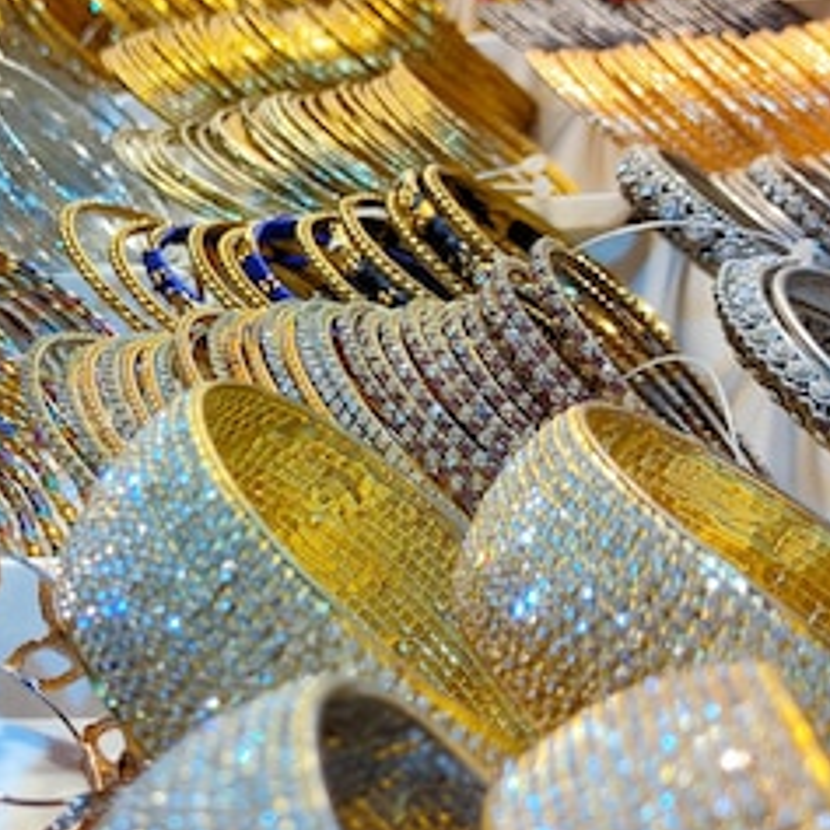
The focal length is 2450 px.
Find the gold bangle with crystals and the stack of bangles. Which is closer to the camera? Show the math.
Gold bangle with crystals: pixel (765, 593), depth ≈ 25.0 cm
Stack of bangles: pixel (393, 369), depth ≈ 33.8 cm
Compare the depths: 25.0 < 33.8
Answer: gold bangle with crystals
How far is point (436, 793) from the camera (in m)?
0.24
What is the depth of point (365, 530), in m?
0.31
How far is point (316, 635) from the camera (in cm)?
25.9
